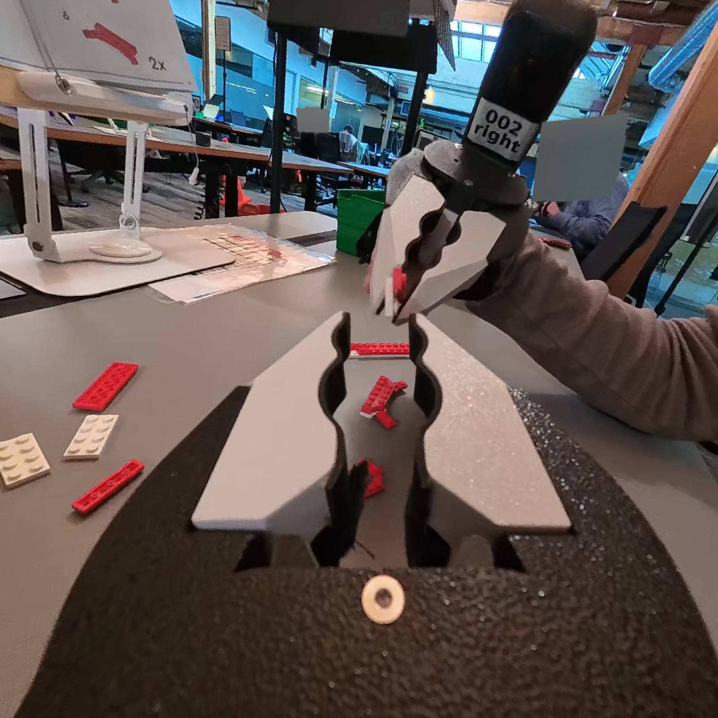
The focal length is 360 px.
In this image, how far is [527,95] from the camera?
7.58 inches

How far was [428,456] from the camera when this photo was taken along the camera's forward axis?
75 mm

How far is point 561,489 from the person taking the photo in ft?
0.22

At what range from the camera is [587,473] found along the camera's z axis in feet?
0.23

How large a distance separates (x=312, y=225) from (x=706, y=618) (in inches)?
31.66

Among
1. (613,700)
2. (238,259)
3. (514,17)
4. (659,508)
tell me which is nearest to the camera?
(613,700)

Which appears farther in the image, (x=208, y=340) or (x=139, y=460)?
(x=208, y=340)

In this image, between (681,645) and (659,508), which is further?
(659,508)

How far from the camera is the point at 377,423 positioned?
0.27 metres

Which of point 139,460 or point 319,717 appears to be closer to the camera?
point 319,717

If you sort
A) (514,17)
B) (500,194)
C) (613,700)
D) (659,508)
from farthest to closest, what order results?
(659,508) > (500,194) > (514,17) > (613,700)

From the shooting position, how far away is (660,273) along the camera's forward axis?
3958 millimetres

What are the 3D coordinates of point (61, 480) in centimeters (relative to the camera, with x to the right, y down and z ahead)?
(-15.0, 6.1, 19.1)

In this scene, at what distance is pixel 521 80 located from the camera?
0.616 ft

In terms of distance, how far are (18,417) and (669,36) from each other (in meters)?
7.09

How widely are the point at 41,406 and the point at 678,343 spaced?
1.600ft

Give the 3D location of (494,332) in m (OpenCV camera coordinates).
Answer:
(0.185, -0.037, 0.472)

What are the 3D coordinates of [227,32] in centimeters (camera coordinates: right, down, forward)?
(-162.4, -408.6, 447.8)

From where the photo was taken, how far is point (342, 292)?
0.49m

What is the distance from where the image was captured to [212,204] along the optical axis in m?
2.25

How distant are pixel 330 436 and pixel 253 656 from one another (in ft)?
0.13

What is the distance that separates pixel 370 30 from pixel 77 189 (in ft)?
13.69

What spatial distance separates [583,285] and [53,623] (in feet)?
1.24
